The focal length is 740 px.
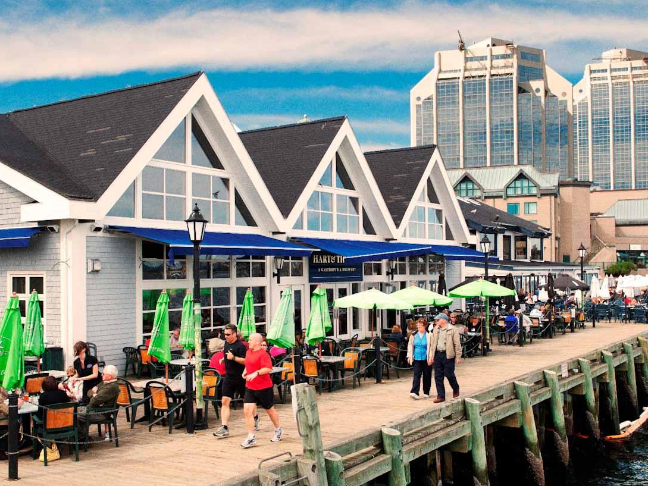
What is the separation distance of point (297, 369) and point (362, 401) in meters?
1.64

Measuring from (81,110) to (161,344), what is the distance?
10.6 metres

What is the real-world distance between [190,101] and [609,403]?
45.6 ft

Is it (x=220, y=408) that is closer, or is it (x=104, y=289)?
(x=220, y=408)

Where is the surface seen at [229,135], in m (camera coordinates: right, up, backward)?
(-2.67, 3.04, -21.30)

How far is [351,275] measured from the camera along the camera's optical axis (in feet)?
86.9

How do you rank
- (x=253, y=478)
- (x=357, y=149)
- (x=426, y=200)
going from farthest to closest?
(x=426, y=200) > (x=357, y=149) > (x=253, y=478)

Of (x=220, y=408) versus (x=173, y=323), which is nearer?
(x=220, y=408)

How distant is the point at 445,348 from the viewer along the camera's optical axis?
47.3ft

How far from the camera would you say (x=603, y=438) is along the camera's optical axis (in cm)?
1951

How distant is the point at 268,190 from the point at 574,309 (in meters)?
16.8

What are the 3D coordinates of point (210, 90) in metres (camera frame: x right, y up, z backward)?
(-3.14, 4.24, -20.87)

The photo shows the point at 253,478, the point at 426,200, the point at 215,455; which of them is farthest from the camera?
the point at 426,200

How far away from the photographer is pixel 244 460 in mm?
10128

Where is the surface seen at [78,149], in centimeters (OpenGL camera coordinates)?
(-659, 253, -2018)

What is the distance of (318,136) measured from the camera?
2696cm

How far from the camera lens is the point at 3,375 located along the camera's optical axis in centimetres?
1133

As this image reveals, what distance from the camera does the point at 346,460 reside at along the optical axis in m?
10.0

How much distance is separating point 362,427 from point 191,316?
16.5 ft

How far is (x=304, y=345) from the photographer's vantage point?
1925cm

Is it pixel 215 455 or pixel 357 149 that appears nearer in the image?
pixel 215 455

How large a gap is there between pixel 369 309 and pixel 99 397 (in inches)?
719

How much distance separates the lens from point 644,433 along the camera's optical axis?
20.6 m
